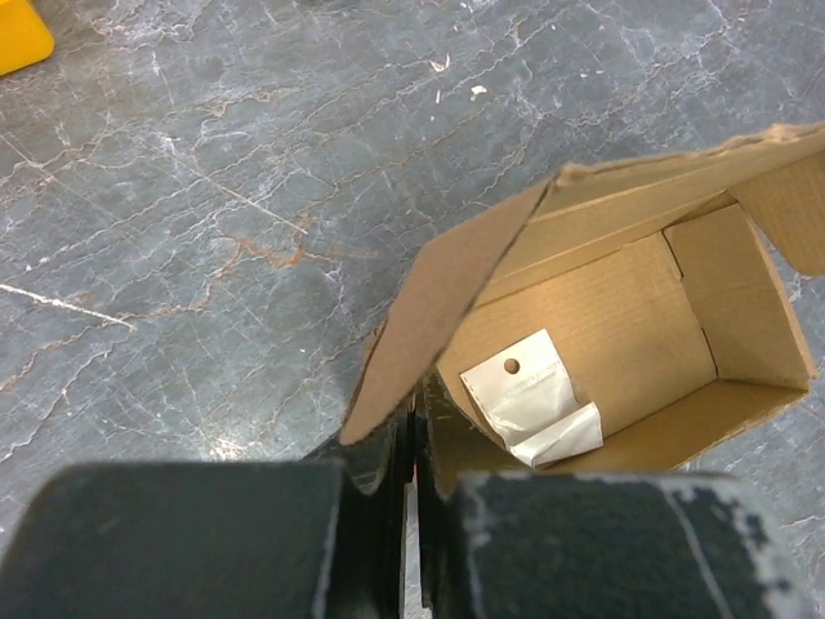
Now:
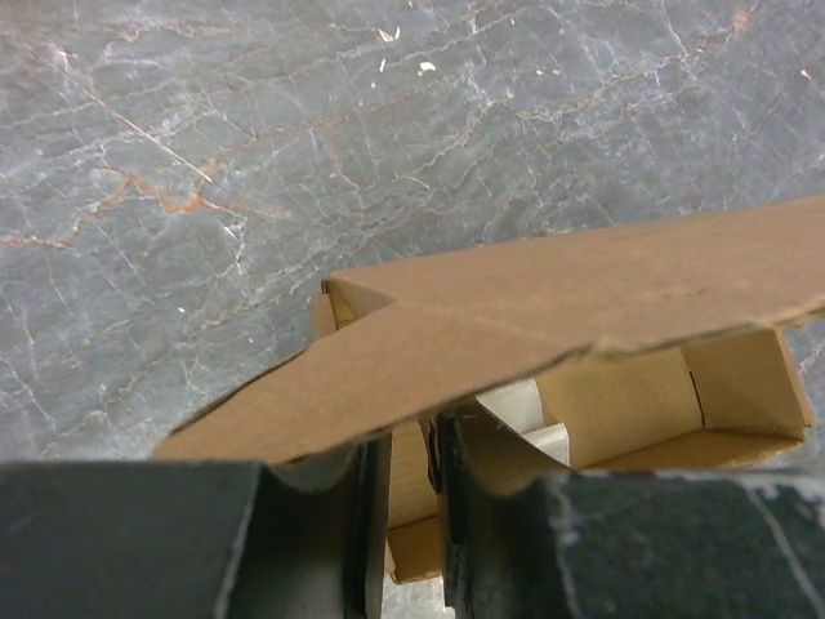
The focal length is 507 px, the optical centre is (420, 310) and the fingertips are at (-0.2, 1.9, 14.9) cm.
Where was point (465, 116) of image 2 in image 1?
[519, 134]
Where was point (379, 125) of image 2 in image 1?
[443, 156]
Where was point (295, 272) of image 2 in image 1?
[389, 305]
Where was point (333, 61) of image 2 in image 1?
[393, 101]
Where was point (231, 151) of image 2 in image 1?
[319, 203]
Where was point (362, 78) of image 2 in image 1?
[422, 112]
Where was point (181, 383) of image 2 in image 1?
[312, 412]
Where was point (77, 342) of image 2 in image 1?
[228, 388]
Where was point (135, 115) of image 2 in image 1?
[236, 184]
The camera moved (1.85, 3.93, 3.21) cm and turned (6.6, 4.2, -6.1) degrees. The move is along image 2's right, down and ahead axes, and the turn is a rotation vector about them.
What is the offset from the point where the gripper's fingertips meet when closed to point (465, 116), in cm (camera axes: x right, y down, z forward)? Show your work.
Same point in image 1: (519, 134)
Lens distortion: small
With the camera's turn undone = (519, 134) rotated by (-6.6, -4.2, 6.1) degrees = (493, 208)
Parallax in y = 208 - 116 = 92 px
Pixels from centre = 208 - 310 = -102 px
Depth = (focal length * move down - pixels from centre * move ahead) / parallax = (507 * 3.93 - (-102) * 3.21) / 92 = (1992.51 - (-327.42)) / 92 = 2319.93 / 92 = 25.2 cm
Right of the camera = (x - centre x) * depth / focal length = (465 - 420) * 25.2 / 507 = 2.2 cm
Down from the camera = (y - centre y) * depth / focal length = (116 - 310) * 25.2 / 507 = -9.6 cm
Offset = (right, down, depth) - fingertips = (2.2, -9.6, 25.2) - (-0.2, 1.9, 14.9) = (2.4, -11.5, 10.3) cm
Between the fingers? no
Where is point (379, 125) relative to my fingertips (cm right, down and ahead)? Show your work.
Same point in image 1: (443, 156)
Lens distortion: small
With the camera's turn undone = (443, 156) rotated by (-6.6, -4.2, 6.1) degrees = (418, 219)
Parallax in y = 219 - 125 = 94 px
Pixels from centre = 219 - 310 = -91 px
Depth = (focal length * move down - pixels from centre * move ahead) / parallax = (507 * 3.93 - (-91) * 3.21) / 94 = (1992.51 - (-292.11)) / 94 = 2284.62 / 94 = 24.3 cm
Right of the camera = (x - centre x) * depth / focal length = (379 - 420) * 24.3 / 507 = -2.0 cm
Down from the camera = (y - centre y) * depth / focal length = (125 - 310) * 24.3 / 507 = -8.9 cm
Offset = (right, down, depth) - fingertips = (-2.0, -8.9, 24.3) - (-0.2, 1.9, 14.9) = (-1.8, -10.8, 9.4) cm
Between the fingers? no
